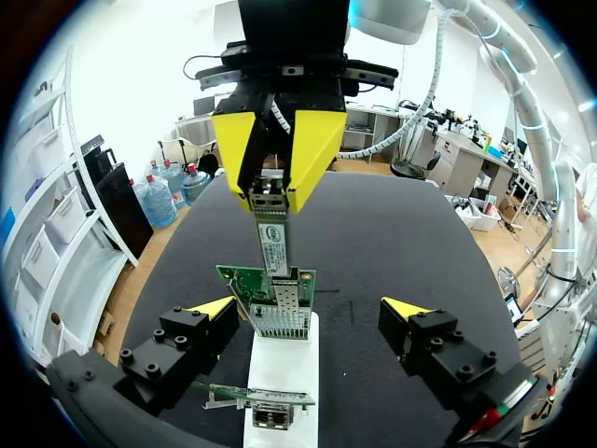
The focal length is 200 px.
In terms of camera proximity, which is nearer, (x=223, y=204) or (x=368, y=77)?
(x=368, y=77)

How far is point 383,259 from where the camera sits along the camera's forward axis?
0.316 metres

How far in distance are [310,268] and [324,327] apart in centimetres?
9.8

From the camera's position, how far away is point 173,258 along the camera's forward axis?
0.982 ft

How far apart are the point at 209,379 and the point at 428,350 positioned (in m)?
0.242

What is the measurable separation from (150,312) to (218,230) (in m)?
0.207

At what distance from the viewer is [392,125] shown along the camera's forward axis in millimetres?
2202

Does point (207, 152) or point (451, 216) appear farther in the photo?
point (207, 152)

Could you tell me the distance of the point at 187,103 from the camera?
6.598 ft

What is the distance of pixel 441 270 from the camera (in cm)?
29.4

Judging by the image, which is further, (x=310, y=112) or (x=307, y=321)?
(x=307, y=321)

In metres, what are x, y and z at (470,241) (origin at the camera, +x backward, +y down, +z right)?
(-0.348, 0.031, 0.388)

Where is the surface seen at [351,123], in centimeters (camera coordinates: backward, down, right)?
(-236.9, -142.9, 59.3)

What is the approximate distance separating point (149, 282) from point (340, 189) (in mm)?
461

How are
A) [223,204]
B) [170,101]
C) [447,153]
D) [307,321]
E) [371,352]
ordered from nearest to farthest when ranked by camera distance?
[307,321], [371,352], [223,204], [447,153], [170,101]

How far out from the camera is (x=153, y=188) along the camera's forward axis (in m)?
1.237

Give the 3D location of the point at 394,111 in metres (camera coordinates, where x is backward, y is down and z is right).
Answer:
(-2.008, -1.488, 1.100)

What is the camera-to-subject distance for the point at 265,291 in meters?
0.134

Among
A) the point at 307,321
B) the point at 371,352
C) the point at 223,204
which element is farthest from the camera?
the point at 223,204

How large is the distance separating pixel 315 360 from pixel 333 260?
161mm

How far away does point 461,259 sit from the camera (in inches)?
12.26

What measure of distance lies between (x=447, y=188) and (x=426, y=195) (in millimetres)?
1457

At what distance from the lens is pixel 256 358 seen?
0.621 ft
